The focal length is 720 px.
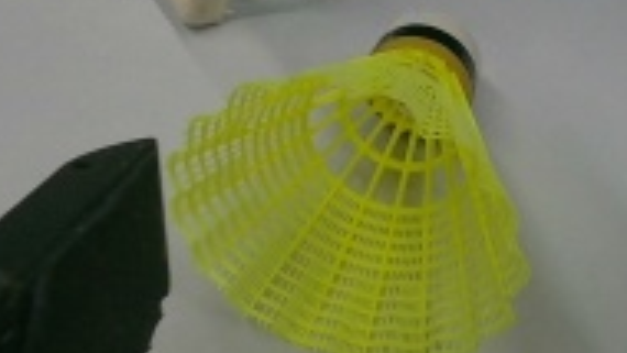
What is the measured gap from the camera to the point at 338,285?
0.152m

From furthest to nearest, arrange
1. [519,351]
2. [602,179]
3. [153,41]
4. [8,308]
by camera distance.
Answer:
[153,41]
[602,179]
[519,351]
[8,308]

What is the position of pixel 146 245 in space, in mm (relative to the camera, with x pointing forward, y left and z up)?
(90, 20, -8)

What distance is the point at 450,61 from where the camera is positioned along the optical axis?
155 millimetres

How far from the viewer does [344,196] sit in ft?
0.528

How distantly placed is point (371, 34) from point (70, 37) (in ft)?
0.270

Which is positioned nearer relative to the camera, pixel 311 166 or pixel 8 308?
pixel 8 308

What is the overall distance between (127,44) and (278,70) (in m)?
0.043

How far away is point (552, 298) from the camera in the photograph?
15.0 centimetres

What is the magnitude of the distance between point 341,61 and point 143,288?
11.5 centimetres

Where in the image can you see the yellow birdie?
[371, 212]

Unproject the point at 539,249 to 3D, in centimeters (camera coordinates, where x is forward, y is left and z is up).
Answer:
(15.7, -5.0, -1.6)

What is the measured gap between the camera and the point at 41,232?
0.243ft

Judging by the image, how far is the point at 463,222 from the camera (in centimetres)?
15.3

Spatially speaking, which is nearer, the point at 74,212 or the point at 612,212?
the point at 74,212

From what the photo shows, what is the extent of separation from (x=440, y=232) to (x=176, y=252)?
5.8 cm

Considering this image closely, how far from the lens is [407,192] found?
164 mm

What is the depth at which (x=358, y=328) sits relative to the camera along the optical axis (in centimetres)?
14.7
